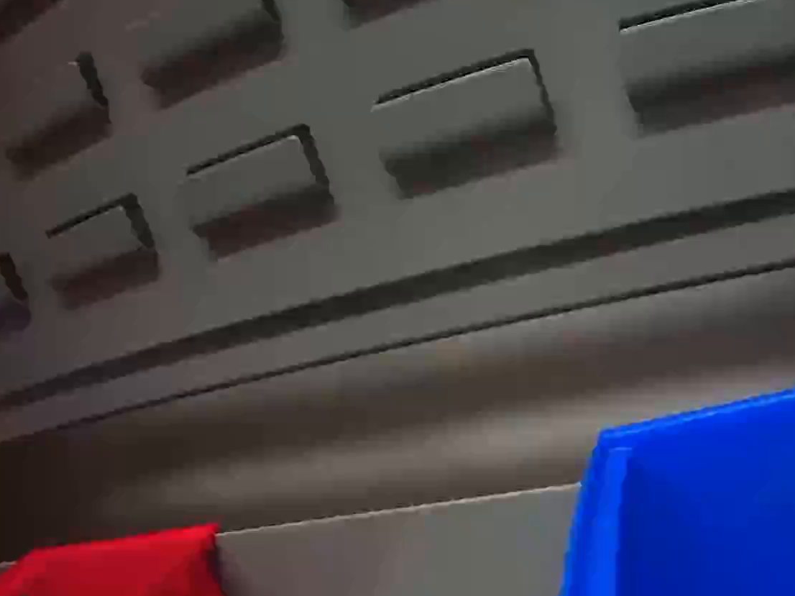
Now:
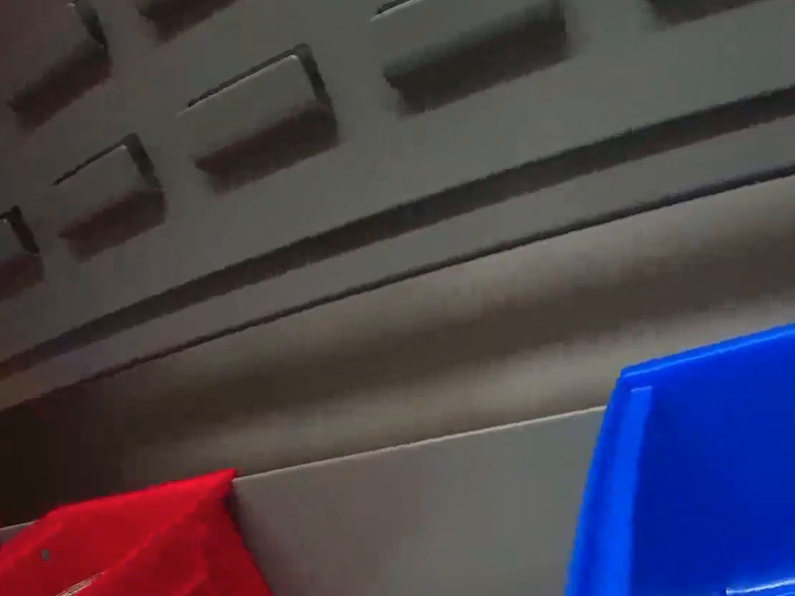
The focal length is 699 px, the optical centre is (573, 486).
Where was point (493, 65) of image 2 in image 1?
[486, 159]
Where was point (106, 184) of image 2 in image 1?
[101, 241]
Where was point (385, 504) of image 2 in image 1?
[366, 564]
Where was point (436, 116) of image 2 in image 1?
[430, 201]
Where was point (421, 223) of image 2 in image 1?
[411, 299]
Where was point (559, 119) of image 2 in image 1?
[546, 213]
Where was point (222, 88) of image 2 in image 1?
[222, 159]
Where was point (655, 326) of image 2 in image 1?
[626, 391]
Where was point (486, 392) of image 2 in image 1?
[461, 447]
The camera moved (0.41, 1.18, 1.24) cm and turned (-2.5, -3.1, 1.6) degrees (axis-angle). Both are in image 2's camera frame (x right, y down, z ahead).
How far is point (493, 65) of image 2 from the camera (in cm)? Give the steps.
Same point in image 1: (486, 159)
Lens distortion: too large to triangulate
Depth: about 18.1 cm
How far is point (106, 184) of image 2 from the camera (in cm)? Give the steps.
Same point in image 1: (101, 241)
Lens distortion: too large to triangulate
Depth: about 22.1 cm
